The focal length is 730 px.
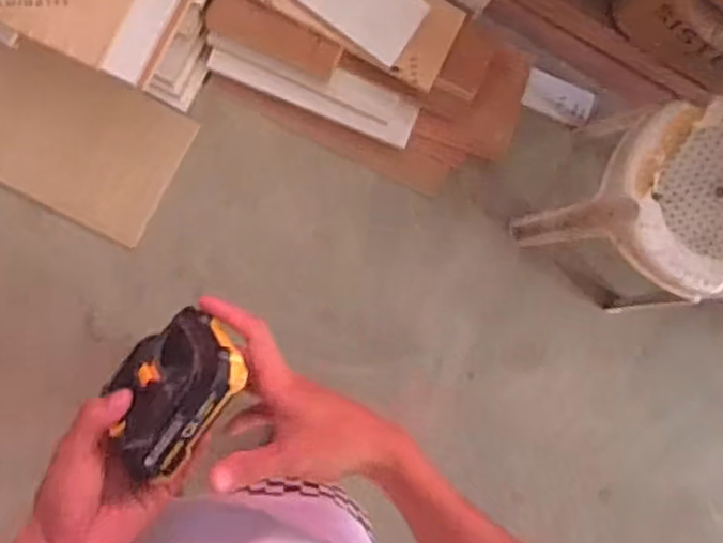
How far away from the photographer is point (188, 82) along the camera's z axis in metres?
1.466

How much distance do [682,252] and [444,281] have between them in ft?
1.764

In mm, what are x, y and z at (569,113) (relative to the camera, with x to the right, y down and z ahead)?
(458, -348, 1615)

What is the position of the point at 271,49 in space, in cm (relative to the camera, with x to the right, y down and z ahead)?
(-17.5, -43.1, 142.3)

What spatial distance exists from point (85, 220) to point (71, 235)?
0.142 ft

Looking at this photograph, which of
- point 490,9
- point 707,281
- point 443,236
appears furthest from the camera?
point 443,236

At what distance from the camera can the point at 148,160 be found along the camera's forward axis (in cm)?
150.4

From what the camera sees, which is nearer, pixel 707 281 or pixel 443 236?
pixel 707 281

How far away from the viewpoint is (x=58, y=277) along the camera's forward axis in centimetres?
151.6

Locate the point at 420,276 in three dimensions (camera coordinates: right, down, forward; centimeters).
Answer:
(13.0, 1.1, 160.3)

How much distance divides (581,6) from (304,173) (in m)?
0.638

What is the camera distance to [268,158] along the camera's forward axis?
60.65 inches

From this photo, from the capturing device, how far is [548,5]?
1.418m

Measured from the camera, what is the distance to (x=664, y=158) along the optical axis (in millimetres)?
1180

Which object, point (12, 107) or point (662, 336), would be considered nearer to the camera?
point (12, 107)

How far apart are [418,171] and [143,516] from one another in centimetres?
113.0

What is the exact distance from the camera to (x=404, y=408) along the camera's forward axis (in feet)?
5.370

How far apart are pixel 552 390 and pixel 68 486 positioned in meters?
1.279

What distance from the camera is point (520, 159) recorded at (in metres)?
1.533

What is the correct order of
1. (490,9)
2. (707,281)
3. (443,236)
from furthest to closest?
1. (443,236)
2. (490,9)
3. (707,281)

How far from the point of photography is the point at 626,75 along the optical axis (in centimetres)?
150.2

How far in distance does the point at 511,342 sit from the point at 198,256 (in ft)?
2.299
